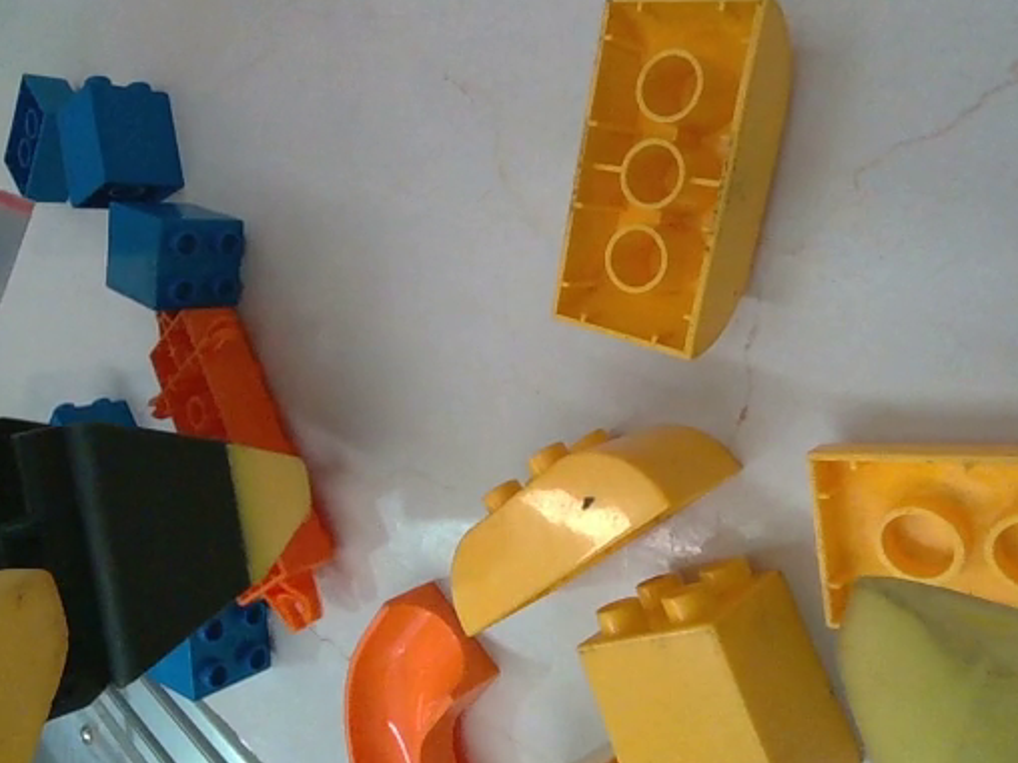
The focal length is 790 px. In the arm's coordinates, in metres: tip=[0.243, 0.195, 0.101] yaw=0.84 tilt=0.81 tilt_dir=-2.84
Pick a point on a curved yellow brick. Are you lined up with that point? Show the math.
Curved yellow brick: at (586, 521)
Going straight down, the gripper lands at: (704, 490)
Gap right in the image ≈ -0.019 m
Gap up in the image ≈ -0.007 m
Image right, in the arm's axes = (cos(yaw), sin(yaw)) = (cos(0.84), sin(0.84)) = (0.667, 0.745)
Image up, in the arm's axes = (-sin(yaw), cos(yaw)) = (-0.745, 0.667)
Move = gap right * image right + gap up * image up = -0.019 * (0.667, 0.745) + (-0.007) * (-0.745, 0.667) = (-0.007, -0.019) m
Goal = tip + move = (0.243, 0.195) + (-0.007, -0.019) = (0.236, 0.176) m
Distance to move = sqrt((-0.007)^2 + (-0.019)^2) = 0.02025 m
Lined up (within 0.02 m)? 0.02025 >= 0.02, so no
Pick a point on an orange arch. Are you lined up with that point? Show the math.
Orange arch: at (415, 711)
Going straight down, the gripper lands at: (704, 490)
Gap right in the image ≈ -0.084 m
Gap up in the image ≈ -0.081 m
Image right, in the arm's axes = (cos(yaw), sin(yaw)) = (cos(0.84), sin(0.84)) = (0.667, 0.745)
Image up, in the arm's axes = (-sin(yaw), cos(yaw)) = (-0.745, 0.667)
Move = gap right * image right + gap up * image up = -0.084 * (0.667, 0.745) + (-0.081) * (-0.745, 0.667) = (0.004, -0.117) m
Goal = tip + move = (0.243, 0.195) + (0.004, -0.117) = (0.247, 0.078) m
Distance to move = sqrt(0.004^2 + (-0.117)^2) = 0.117 m
Lined up (within 0.02 m)? 0.117 >= 0.02, so no
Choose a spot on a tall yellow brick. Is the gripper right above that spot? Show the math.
Tall yellow brick: at (716, 691)
Going straight down, the gripper lands at: (704, 490)
Gap right in the image ≈ 0.008 m
Gap up in the image ≈ -0.032 m
Image right, in the arm's axes = (cos(yaw), sin(yaw)) = (cos(0.84), sin(0.84)) = (0.667, 0.745)
Image up, in the arm's axes = (-sin(yaw), cos(yaw)) = (-0.745, 0.667)
Move = gap right * image right + gap up * image up = 0.008 * (0.667, 0.745) + (-0.032) * (-0.745, 0.667) = (0.029, -0.015) m
Goal = tip + move = (0.243, 0.195) + (0.029, -0.015) = (0.272, 0.180) m
Distance to move = sqrt(0.029^2 + (-0.015)^2) = 0.033 m
Lined up (within 0.02 m)? 0.033 >= 0.02, so no
